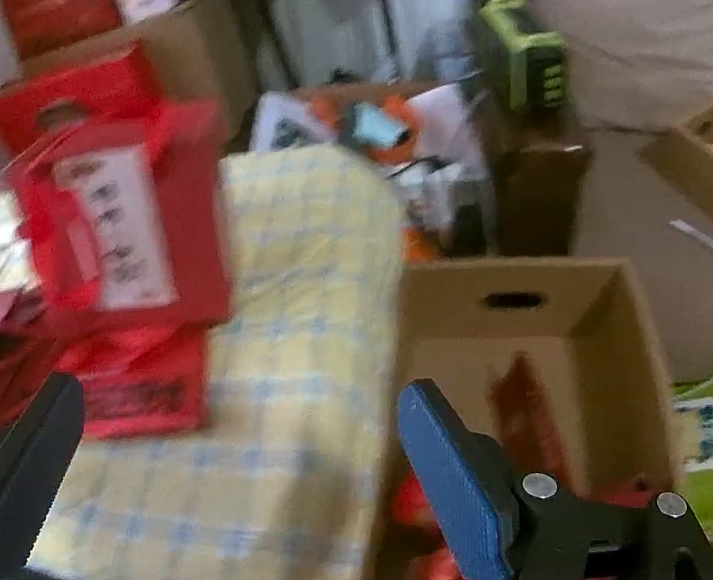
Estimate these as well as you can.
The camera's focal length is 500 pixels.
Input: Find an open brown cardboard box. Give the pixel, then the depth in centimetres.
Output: (541,349), 52.4 centimetres
